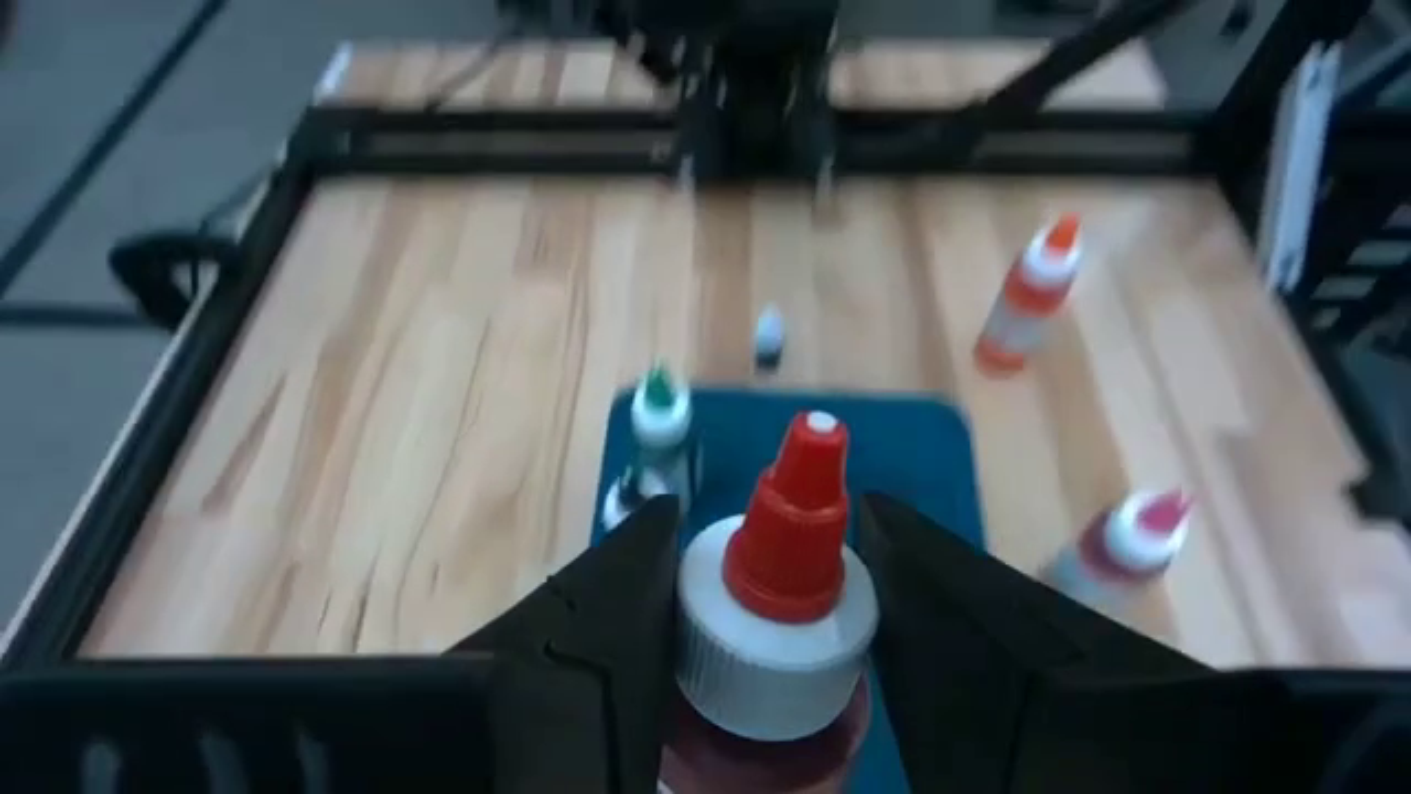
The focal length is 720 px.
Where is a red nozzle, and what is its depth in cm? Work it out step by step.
Position in the image: (785, 543)
Edge pixels: (749, 512), (845, 521)
Apparent span = √((845 - 749)² + (521 - 512)²) = 96 px
True span ≈ 1.2 cm
Depth = focal length · true span / apparent span = 720 · 1.2 / 96 = 9.0 cm
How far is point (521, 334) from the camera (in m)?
0.489
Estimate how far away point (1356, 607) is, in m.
0.374
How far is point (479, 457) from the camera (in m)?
0.437
